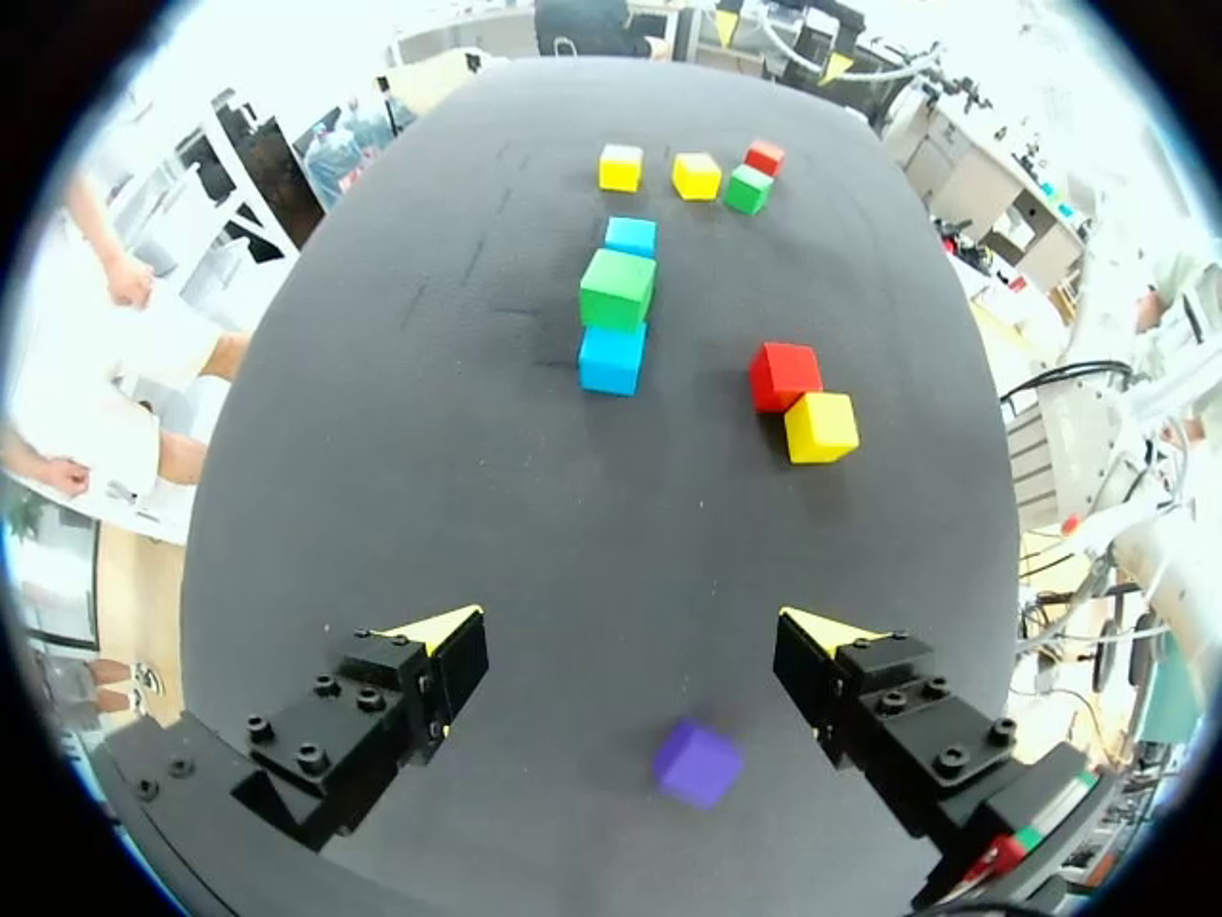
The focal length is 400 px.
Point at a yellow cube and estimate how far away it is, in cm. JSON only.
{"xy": [821, 425], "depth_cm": 19.2}
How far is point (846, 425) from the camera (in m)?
0.194
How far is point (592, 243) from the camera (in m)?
0.259
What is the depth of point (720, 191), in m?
0.290
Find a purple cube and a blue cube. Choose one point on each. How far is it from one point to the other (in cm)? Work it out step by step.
Purple cube: pixel (697, 763), depth ≈ 14.1 cm
Blue cube: pixel (613, 354), depth ≈ 19.6 cm
Offset across the image ≈ 19.1 cm
Depth offset = 19.6 - 14.1 = 5.5 cm
Straight-line distance = √(offset across the image² + depth offset²) = √(19.1² + 5.5²) = 19.9 cm
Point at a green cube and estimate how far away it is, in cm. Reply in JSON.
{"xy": [617, 285], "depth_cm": 17.5}
